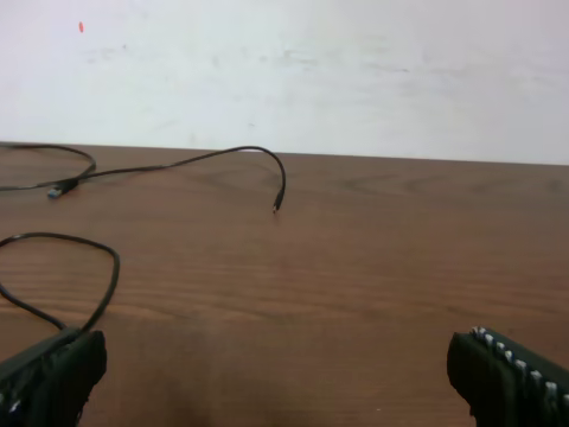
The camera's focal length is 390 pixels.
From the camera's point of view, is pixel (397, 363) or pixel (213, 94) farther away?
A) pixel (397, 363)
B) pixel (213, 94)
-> B
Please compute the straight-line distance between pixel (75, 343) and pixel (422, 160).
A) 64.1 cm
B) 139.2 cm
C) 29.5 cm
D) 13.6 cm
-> A
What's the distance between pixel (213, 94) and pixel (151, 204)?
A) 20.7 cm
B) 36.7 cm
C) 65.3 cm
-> A
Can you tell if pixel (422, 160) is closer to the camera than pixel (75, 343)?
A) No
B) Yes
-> A
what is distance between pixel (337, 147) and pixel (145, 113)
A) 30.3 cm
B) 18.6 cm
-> A
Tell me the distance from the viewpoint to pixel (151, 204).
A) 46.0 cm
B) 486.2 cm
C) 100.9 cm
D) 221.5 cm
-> A
